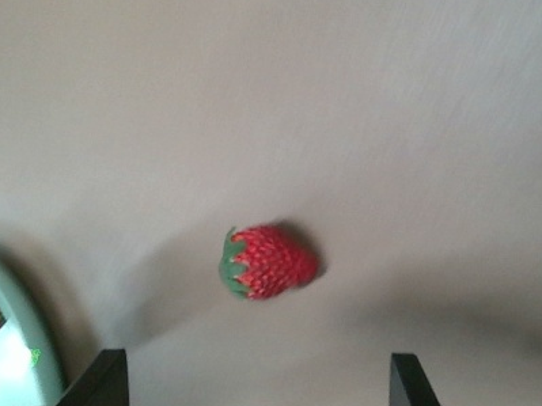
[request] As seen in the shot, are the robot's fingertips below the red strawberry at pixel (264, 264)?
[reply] Yes.
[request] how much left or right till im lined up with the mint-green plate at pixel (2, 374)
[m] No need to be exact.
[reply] 0.23 m to the left.
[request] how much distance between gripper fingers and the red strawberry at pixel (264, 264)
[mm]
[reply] 60 mm.
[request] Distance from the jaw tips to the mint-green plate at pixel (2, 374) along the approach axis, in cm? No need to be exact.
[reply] 25 cm.
